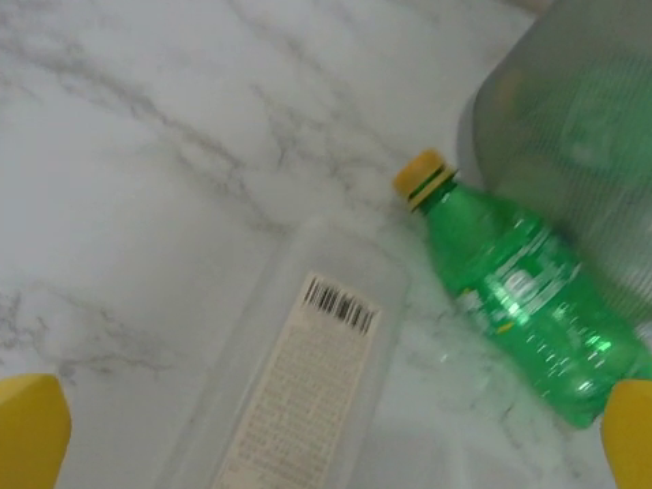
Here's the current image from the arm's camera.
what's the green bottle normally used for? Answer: it's normally used to hold a drink.
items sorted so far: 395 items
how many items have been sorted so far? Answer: 395 items have been sorted so far.
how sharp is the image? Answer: pretty blurry and soft
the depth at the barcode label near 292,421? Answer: 0.174 m
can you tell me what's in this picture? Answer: a green plastic bottle and a clear plastic container with a printed label lie on a marble-patterned surface beside a grey mesh bin, with yellow gripper tips at the edges.
